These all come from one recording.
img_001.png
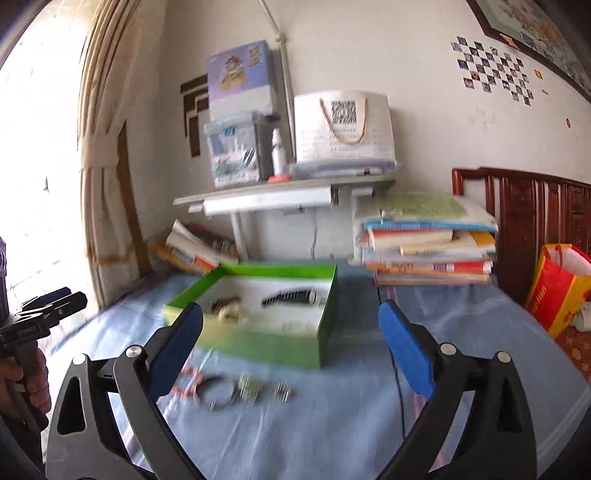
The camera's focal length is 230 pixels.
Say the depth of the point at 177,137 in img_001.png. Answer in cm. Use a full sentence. In camera coordinates, the point at 177,137 in img_001.png has a depth of 68.3 cm.
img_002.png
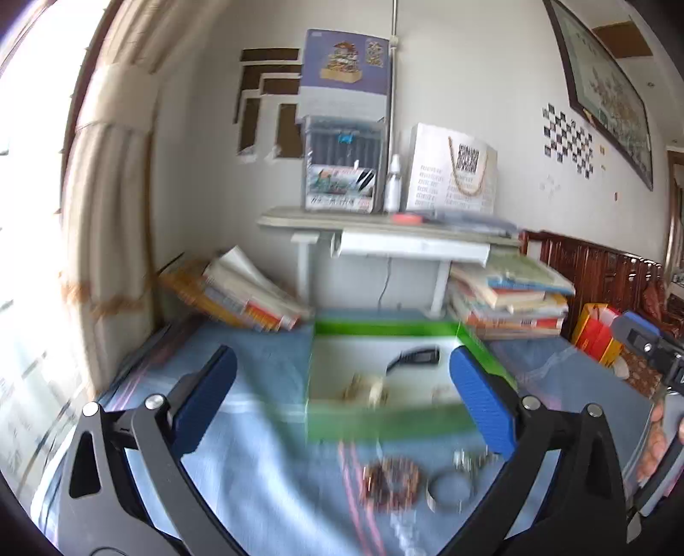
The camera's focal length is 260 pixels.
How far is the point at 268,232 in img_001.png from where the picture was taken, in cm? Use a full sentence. The range from the camera to the point at 268,232 in img_001.png is 72.4 cm.
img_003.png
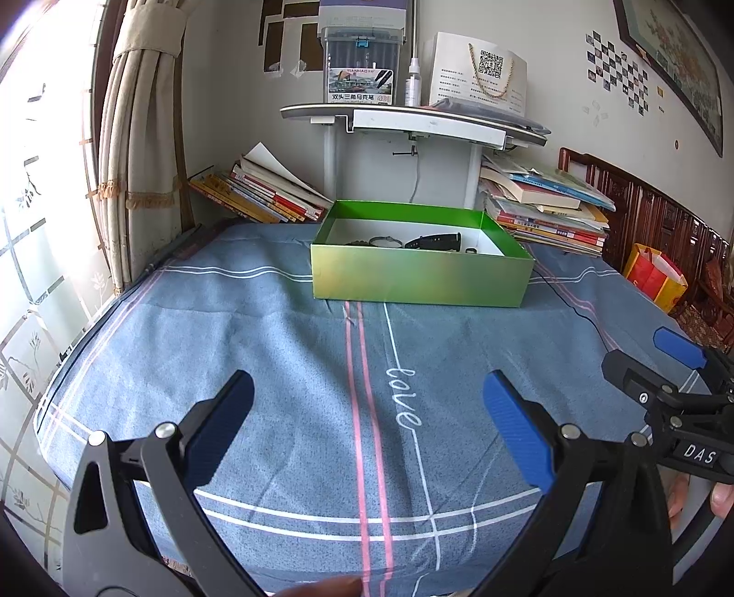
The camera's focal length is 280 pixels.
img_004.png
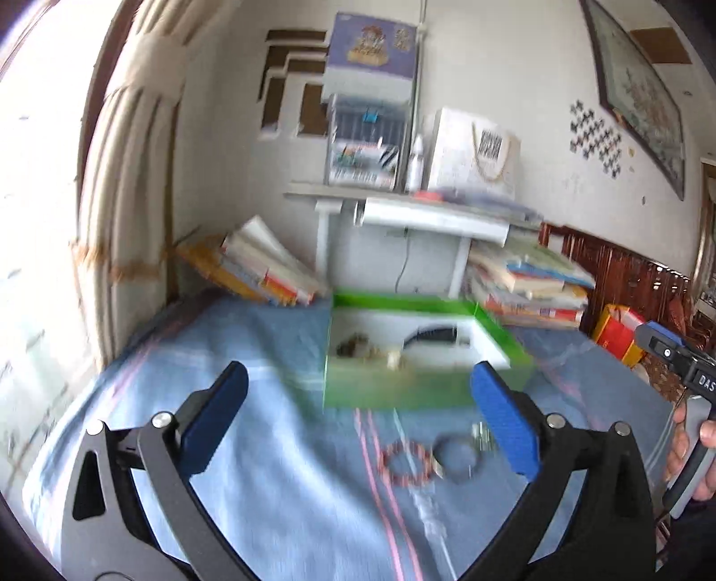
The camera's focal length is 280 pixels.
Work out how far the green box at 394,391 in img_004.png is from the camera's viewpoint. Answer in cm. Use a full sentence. Relative to the camera, the green box at 394,391 in img_004.png sits at a depth of 29.4 cm.
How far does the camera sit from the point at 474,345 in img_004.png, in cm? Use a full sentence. The point at 474,345 in img_004.png sits 46.4 cm from the camera.
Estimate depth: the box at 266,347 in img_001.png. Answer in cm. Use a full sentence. The estimated depth of the box at 266,347 in img_001.png from the camera is 28.8 cm.
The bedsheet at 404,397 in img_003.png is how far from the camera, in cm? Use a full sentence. The estimated depth of the bedsheet at 404,397 in img_003.png from the camera is 22.8 cm.
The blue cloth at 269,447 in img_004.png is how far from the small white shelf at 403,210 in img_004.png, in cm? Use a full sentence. The vector from the small white shelf at 403,210 in img_004.png to the blue cloth at 269,447 in img_004.png has a length of 34.1 cm.
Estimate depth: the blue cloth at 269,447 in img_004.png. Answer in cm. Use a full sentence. Relative to the camera, the blue cloth at 269,447 in img_004.png sits at a depth of 23.6 cm.
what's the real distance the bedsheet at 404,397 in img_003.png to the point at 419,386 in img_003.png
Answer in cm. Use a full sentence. Measured in 3D, the distance from the bedsheet at 404,397 in img_003.png to the point at 419,386 in img_003.png is 1.9 cm.
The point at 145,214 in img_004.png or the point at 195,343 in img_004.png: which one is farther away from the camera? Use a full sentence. Given the point at 145,214 in img_004.png and the point at 195,343 in img_004.png, the farther one from the lens is the point at 195,343 in img_004.png.
